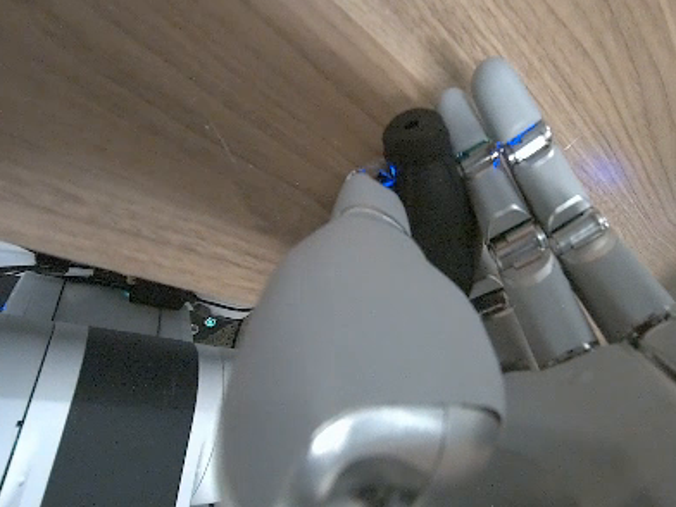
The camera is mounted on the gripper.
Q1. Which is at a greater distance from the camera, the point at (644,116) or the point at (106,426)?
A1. the point at (106,426)

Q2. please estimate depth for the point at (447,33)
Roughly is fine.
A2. about 6 inches

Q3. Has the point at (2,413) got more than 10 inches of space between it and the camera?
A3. yep

